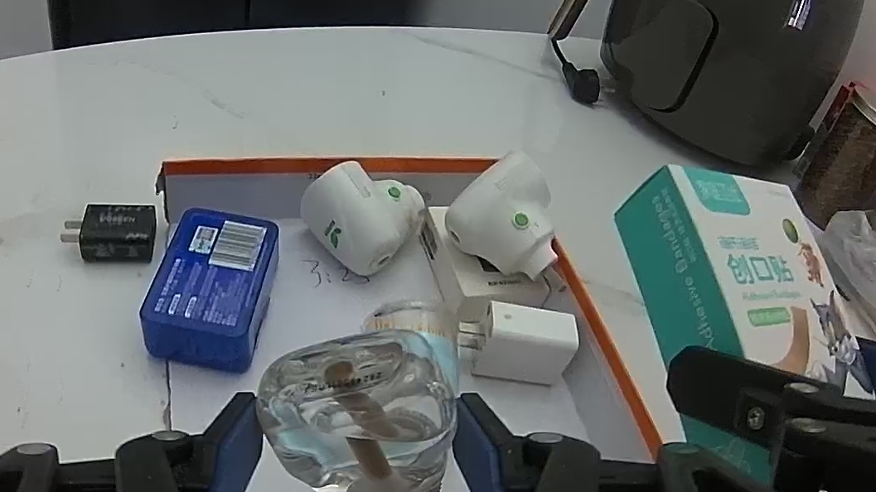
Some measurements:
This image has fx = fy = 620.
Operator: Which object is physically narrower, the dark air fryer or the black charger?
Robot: the black charger
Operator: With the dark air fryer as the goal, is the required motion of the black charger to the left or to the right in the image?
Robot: right
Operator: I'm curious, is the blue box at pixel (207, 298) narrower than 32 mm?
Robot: no
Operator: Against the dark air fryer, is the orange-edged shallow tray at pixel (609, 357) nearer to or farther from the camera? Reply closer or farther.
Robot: closer
